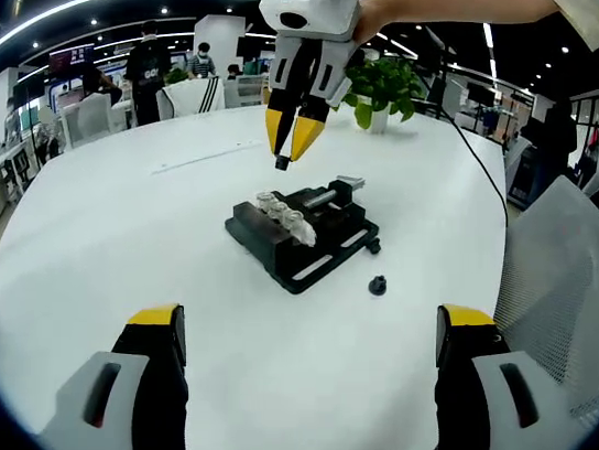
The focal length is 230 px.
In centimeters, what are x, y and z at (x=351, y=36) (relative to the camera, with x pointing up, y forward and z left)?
(16.7, 15.5, -4.6)

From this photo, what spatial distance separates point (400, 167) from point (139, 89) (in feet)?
7.64

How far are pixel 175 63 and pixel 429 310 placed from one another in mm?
5930

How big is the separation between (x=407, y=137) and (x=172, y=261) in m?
0.87

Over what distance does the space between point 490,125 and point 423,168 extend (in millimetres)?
4942

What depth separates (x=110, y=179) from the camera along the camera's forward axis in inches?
15.14

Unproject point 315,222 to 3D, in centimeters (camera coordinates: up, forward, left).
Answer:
(0.3, 23.5, -1.6)

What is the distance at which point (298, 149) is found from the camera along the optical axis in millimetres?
215

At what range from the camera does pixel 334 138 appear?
0.66 m

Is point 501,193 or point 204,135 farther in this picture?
point 204,135

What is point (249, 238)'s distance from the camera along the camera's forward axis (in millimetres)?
237

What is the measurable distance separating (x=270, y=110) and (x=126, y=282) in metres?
0.24

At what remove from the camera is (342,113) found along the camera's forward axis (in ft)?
3.57

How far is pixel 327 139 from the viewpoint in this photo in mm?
633

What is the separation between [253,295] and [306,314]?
5.2 centimetres

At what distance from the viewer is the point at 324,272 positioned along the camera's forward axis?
0.760 feet

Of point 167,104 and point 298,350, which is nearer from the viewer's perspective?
point 298,350

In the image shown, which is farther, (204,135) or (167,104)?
(167,104)

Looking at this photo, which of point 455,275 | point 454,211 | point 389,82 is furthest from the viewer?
point 389,82

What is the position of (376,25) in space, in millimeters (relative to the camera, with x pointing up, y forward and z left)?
(197, 159, -75)

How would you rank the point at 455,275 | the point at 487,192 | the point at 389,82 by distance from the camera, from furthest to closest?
the point at 389,82
the point at 487,192
the point at 455,275

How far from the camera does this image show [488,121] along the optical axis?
10.737ft

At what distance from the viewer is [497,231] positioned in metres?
0.31
